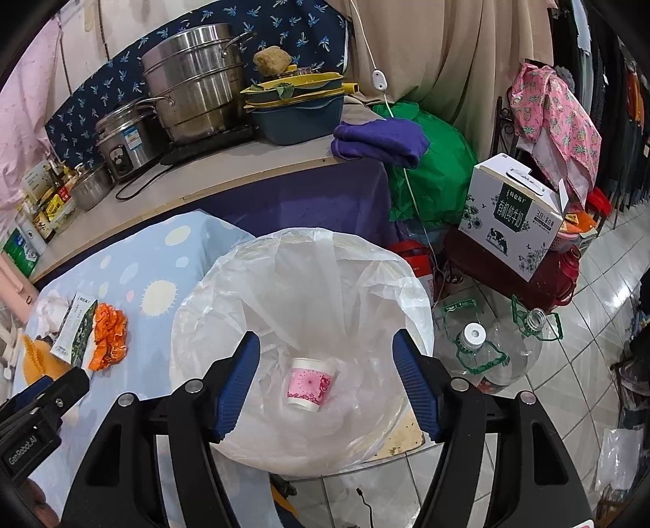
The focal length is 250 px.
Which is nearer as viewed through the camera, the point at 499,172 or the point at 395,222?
the point at 499,172

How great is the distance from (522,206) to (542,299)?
257 mm

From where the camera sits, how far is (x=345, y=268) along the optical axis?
29.5 centimetres

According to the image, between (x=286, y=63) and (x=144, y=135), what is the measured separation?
494 millimetres

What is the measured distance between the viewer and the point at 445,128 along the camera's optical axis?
69.1 centimetres

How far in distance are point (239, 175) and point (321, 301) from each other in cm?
28.2

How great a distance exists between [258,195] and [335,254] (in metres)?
0.346

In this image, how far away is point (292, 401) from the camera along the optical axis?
14.10 inches

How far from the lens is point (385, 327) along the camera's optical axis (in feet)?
0.896

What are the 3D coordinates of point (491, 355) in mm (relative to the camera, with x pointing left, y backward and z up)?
(-374, -460, -189)

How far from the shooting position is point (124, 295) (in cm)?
30.2

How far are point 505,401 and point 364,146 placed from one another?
434 millimetres

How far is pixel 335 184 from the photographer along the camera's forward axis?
57.8 centimetres

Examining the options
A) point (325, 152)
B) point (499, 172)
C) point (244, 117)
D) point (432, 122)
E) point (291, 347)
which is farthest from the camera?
point (432, 122)

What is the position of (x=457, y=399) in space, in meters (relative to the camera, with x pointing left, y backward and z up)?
(-0.042, -0.066, -0.041)

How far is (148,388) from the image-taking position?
21.1cm

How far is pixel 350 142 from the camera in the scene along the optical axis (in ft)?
1.344

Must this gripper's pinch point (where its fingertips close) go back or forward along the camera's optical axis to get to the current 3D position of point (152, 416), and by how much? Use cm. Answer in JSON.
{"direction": "back", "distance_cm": 7.2}

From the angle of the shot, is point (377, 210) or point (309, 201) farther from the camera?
point (377, 210)

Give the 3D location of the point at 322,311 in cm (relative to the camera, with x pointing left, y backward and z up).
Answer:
(0.6, -37.0, -5.7)

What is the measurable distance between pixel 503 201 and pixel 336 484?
0.998 meters

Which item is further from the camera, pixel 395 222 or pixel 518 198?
pixel 395 222

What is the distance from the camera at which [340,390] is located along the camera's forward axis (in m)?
0.392

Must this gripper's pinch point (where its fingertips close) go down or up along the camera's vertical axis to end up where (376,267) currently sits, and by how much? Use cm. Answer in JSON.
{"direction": "up", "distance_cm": 4.2}

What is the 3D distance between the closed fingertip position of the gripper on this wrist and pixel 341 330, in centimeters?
27.2

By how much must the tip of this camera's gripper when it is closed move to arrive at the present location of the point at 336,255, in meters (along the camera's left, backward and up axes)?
(-0.010, -0.162, 0.057)

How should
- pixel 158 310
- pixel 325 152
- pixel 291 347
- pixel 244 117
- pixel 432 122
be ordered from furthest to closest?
pixel 432 122
pixel 244 117
pixel 325 152
pixel 291 347
pixel 158 310
